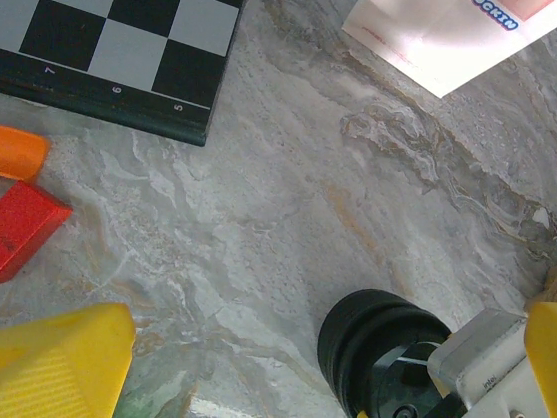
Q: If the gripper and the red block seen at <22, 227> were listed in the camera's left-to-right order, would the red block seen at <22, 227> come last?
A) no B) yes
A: A) no
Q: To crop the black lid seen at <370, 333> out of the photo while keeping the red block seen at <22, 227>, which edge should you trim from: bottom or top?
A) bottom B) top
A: A) bottom
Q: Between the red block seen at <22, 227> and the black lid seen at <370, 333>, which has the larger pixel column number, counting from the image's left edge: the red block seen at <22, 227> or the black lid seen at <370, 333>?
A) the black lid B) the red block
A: A) the black lid
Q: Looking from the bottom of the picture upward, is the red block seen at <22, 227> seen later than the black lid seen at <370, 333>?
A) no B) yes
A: B) yes
